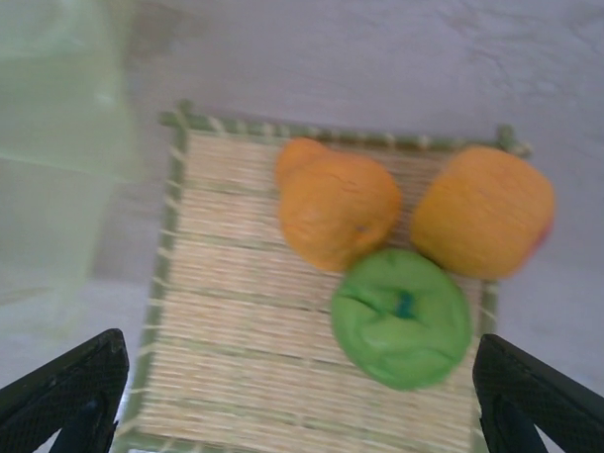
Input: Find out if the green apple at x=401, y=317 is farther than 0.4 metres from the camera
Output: no
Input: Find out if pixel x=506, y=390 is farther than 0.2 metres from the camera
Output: no
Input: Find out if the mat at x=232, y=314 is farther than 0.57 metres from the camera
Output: no
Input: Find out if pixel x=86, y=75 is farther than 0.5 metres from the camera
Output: no
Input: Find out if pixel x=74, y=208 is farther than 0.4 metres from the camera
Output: no
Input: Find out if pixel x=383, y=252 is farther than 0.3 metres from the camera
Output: no
